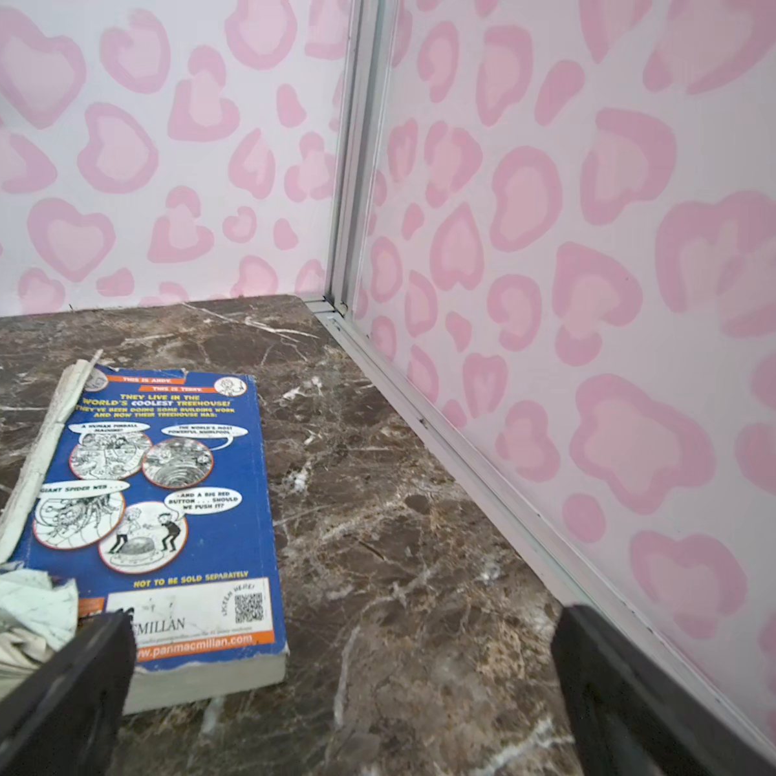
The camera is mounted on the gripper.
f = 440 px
Tell me how far into the scene the blue book near 164,496 sits, measured from the camera.
Answer:
0.227 m.
Sideways move to line up with the blue book near 164,496, please.
Answer:
0.091 m to the left, roughly.
